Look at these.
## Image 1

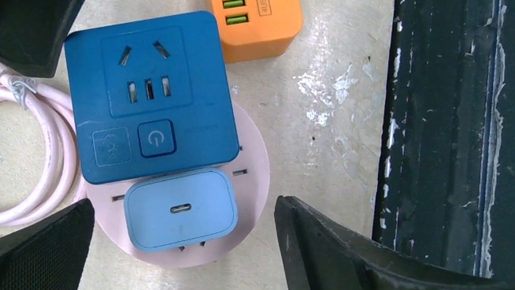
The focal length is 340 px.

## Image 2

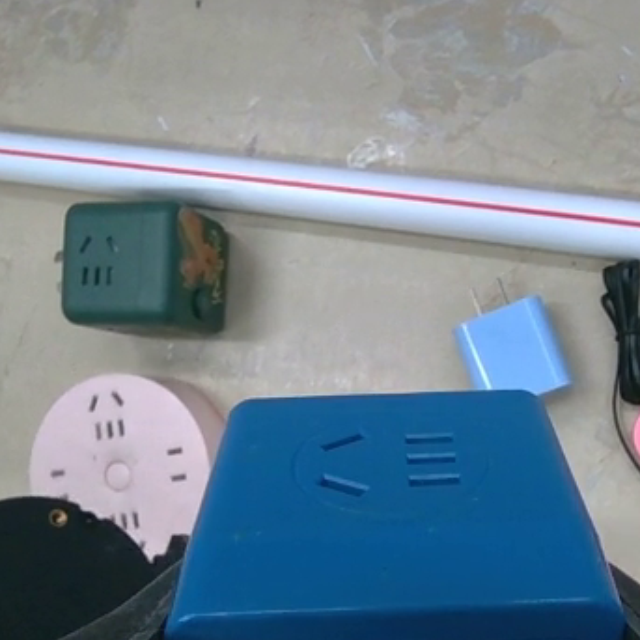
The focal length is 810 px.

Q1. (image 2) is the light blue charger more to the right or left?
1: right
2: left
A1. 1

